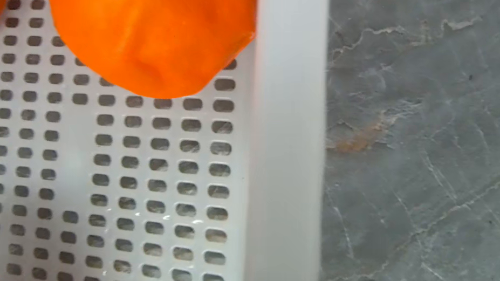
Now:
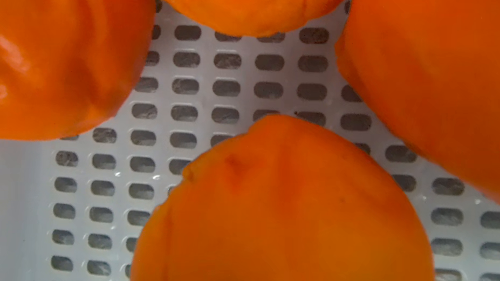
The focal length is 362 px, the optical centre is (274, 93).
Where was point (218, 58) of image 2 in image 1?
hidden
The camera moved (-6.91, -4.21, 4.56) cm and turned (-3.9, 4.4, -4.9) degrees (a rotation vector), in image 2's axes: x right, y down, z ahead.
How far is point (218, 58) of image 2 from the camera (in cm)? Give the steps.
Same point in image 1: hidden, so can't triangulate
Depth ≈ 14.0 cm
